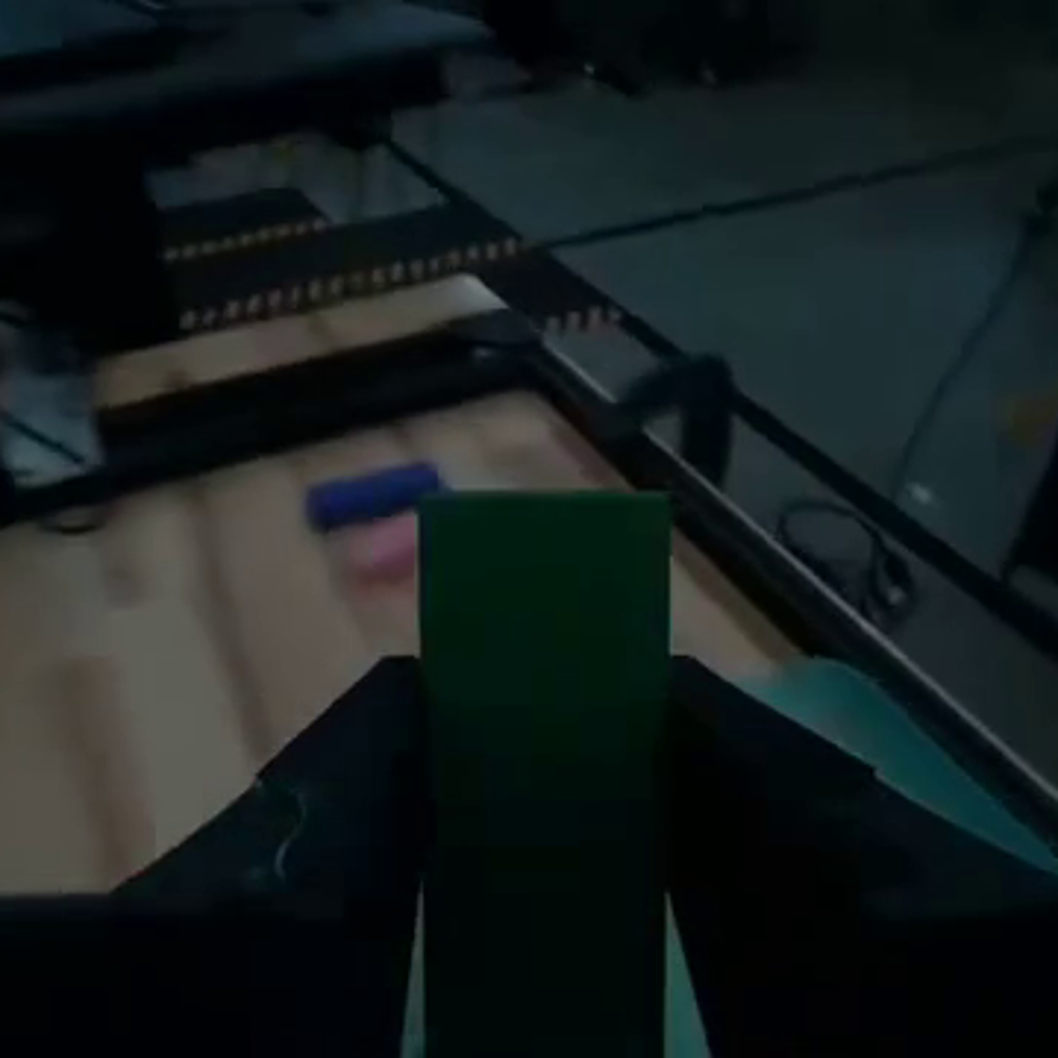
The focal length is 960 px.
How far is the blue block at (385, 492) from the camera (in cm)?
53.1
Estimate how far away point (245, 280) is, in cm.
271.9
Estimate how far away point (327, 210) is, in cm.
311.3
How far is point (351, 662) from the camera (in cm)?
44.5
